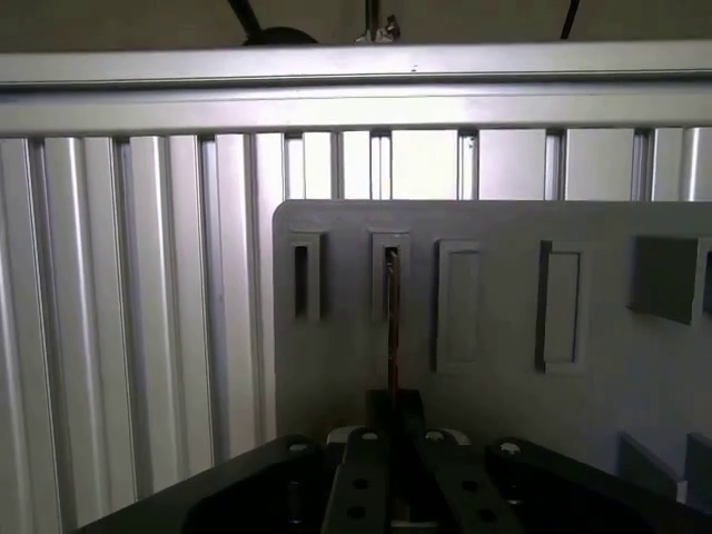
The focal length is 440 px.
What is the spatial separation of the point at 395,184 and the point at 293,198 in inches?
1.82

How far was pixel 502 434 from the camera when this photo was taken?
0.202 m

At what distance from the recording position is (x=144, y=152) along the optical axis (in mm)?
200

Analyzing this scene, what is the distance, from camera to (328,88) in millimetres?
196

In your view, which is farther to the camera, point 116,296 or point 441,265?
point 116,296

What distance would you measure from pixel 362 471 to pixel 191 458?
0.492ft

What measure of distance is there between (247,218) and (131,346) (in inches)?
3.33

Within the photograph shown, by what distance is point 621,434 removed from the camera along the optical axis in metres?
0.201

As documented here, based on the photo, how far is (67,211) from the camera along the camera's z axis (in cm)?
20.3

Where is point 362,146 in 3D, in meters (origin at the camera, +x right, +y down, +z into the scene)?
(0.002, -0.056, 0.197)

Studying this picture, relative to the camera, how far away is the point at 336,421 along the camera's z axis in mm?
203

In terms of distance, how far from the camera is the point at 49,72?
195mm

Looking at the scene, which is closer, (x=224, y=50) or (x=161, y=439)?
(x=224, y=50)

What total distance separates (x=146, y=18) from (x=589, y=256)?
1.205m

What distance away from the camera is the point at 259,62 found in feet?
0.636

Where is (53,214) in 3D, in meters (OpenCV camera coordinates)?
(-0.142, -0.027, 0.203)

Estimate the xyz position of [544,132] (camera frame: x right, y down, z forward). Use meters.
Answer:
(0.084, -0.062, 0.195)

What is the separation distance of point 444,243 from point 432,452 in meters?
0.096

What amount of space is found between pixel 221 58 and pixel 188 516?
182 mm

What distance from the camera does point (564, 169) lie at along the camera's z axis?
0.645 ft

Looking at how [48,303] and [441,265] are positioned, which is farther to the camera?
[48,303]
